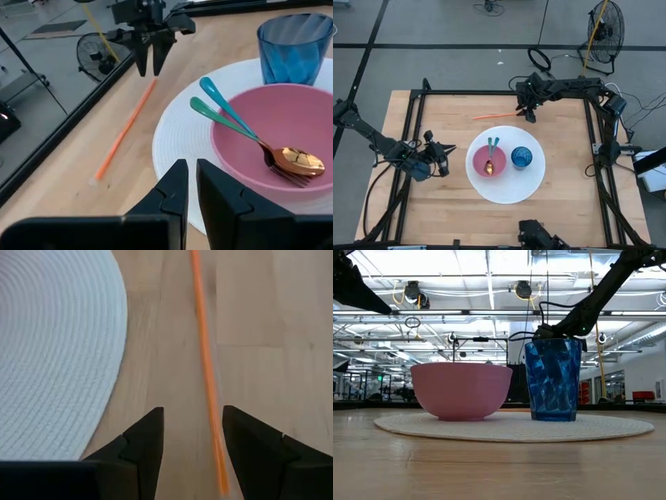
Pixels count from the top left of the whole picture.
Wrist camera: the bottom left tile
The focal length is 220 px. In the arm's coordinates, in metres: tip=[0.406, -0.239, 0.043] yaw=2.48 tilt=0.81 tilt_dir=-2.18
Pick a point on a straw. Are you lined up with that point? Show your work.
Straw: pixel (207, 375)
Where the gripper would land if lowered vertically: (190, 431)
Error right in the image ≈ 0.013 m
Error up in the image ≈ 0.040 m
Image right, in the arm's axes = (cos(yaw), sin(yaw)) = (cos(2.48), sin(2.48)) = (-0.789, 0.614)
Image up, in the arm's axes = (-sin(yaw), cos(yaw)) = (-0.614, -0.789)
Move = error right · image right + error up · image up = 0.013 · (-0.789, 0.614) + 0.040 · (-0.614, -0.789) = (-0.035, -0.024) m
Goal = tip + move = (0.406, -0.239) + (-0.035, -0.024) = (0.371, -0.263) m
Length of the move = √((-0.035)² + (-0.024)²) = 0.042 m
Lined up (within 0.02 m)? 0.042 ≥ 0.02, so no
